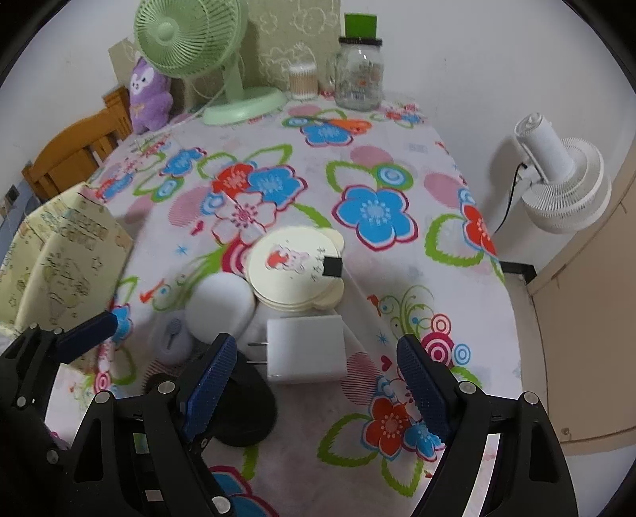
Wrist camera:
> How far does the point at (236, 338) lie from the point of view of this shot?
6.1 inches
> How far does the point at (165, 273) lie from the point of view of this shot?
7.7 inches
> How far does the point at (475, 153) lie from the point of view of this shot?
19.9 inches
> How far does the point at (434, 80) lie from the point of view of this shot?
14.5 inches
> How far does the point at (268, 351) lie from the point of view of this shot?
5.3 inches
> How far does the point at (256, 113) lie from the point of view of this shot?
13.9 inches
